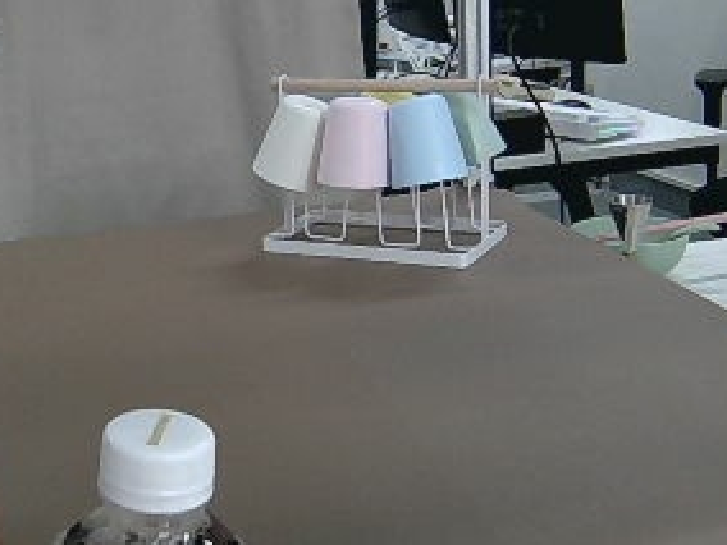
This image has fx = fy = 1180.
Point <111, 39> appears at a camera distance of 191 cm.
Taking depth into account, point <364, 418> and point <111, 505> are 55 cm apart.
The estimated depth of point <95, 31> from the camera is 190 cm.
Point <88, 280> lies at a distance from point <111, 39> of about 82 cm.
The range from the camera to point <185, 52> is 194 cm.
